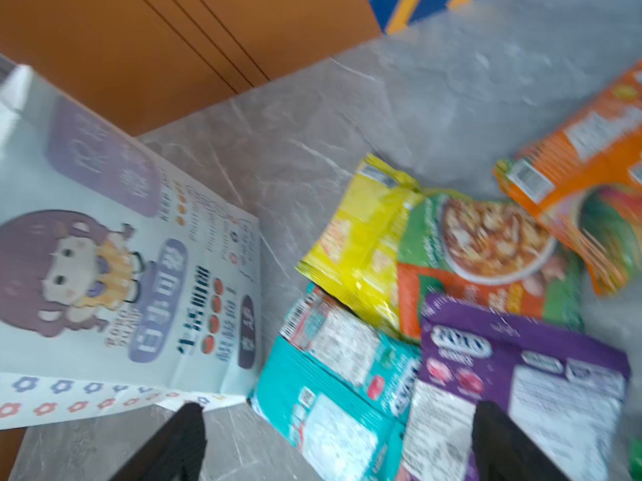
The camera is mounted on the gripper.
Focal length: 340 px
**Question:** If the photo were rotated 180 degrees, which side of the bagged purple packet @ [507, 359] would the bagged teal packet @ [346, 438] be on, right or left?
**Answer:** Right.

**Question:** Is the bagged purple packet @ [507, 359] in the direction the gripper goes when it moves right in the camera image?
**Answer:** Yes.

